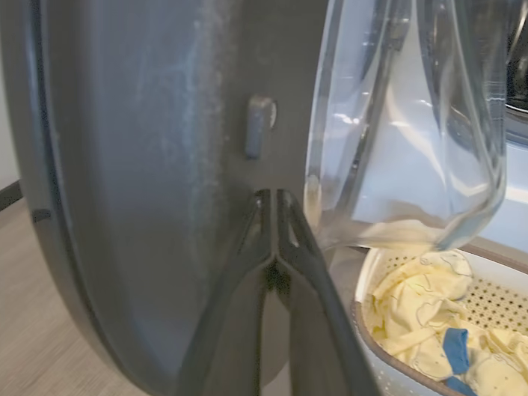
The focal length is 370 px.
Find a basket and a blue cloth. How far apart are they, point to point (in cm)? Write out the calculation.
Basket: at (518, 300), depth ≈ 52.9 cm
Blue cloth: at (455, 337), depth ≈ 50.9 cm
Gap in the image plane ≈ 11.3 cm
Depth gap = 52.9 − 50.9 = 2.0 cm
Distance = √(gap in the image plane² + depth gap²) = √(11.3² + 2.0²) = 11.5 cm
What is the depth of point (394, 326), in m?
0.51
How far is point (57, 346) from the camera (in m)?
0.58
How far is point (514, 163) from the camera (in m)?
0.49
